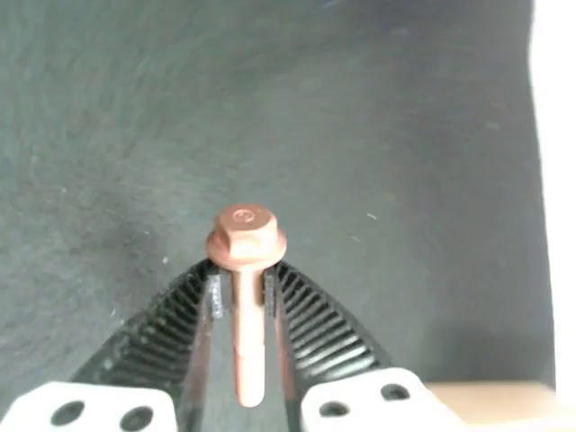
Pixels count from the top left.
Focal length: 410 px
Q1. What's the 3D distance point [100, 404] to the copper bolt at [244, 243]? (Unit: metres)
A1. I get 0.053 m.

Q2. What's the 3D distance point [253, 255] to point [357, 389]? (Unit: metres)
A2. I get 0.048 m.

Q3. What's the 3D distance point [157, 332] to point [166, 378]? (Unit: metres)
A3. I get 0.014 m.

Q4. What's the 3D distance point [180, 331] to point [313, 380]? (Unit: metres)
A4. I get 0.031 m.

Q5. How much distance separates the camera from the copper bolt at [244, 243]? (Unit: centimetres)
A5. Approximately 11.4 cm.

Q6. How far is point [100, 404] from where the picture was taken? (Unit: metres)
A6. Close to 0.071 m.

